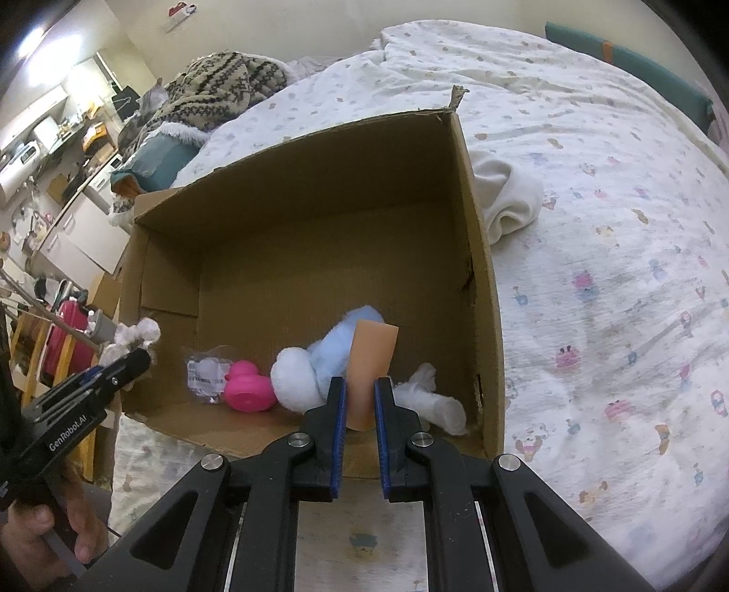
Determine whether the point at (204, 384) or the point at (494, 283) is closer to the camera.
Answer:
The point at (494, 283).
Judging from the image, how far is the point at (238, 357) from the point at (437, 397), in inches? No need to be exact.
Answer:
~8 inches.
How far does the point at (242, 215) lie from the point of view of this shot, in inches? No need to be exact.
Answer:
~9 inches.
